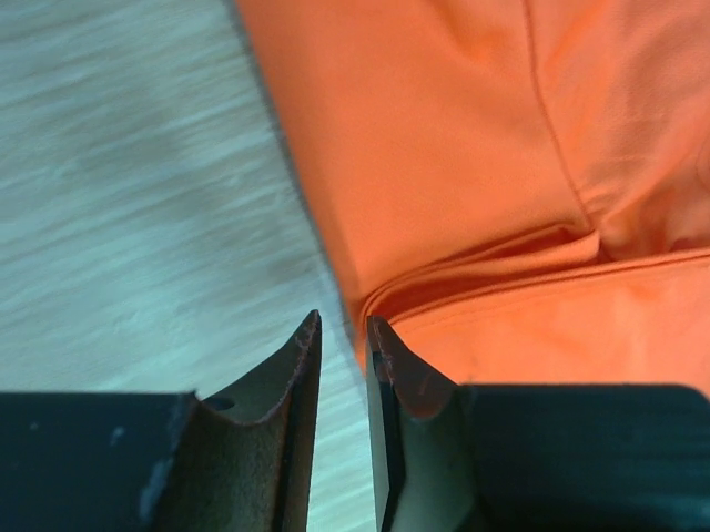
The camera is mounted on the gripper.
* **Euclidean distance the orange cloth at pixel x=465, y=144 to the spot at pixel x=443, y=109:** 0.016 meters
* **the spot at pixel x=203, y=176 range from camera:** 0.150 meters
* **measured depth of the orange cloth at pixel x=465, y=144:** 0.166 meters
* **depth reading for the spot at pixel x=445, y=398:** 0.074 meters
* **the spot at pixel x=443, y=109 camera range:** 0.159 meters
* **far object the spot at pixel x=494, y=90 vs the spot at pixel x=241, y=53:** The spot at pixel x=494, y=90
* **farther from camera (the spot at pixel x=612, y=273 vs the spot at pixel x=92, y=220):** The spot at pixel x=612, y=273
